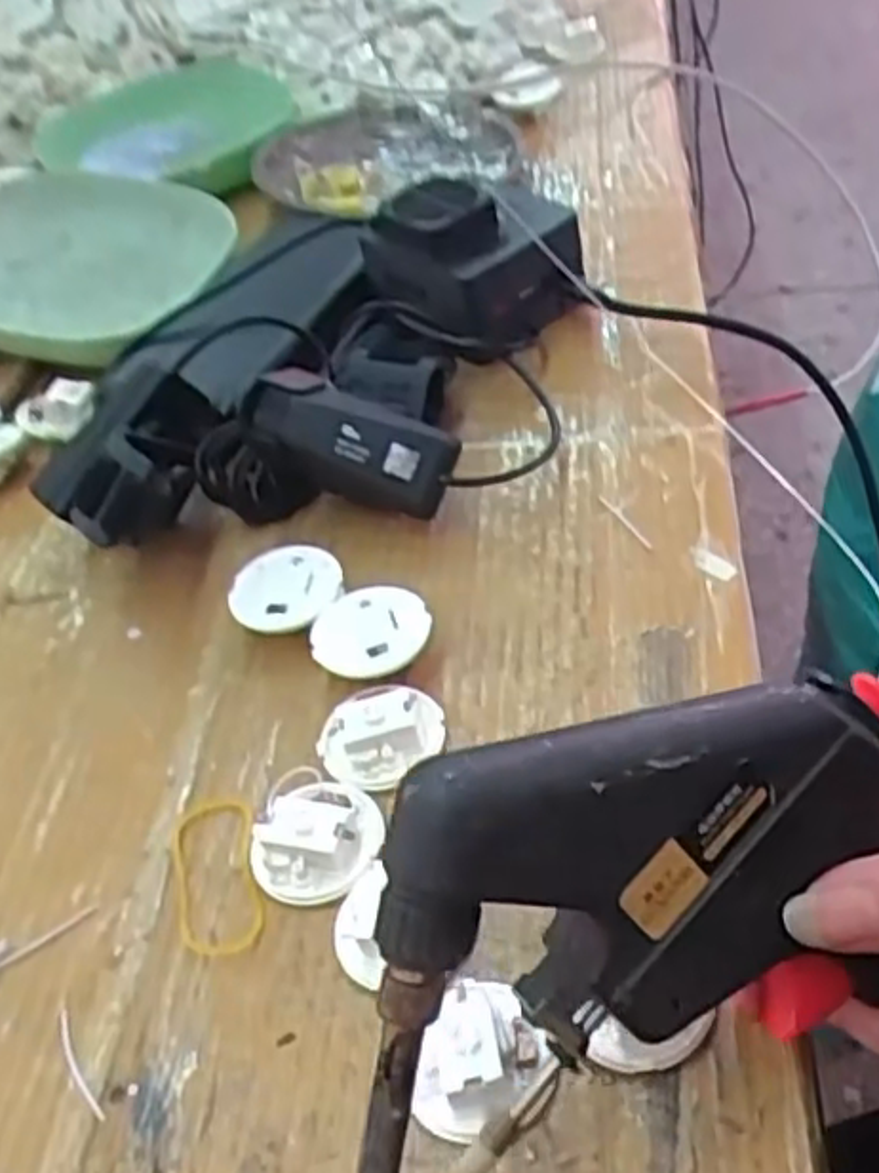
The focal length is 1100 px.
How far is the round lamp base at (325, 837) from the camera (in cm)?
32.2
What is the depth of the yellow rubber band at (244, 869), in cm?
32.4
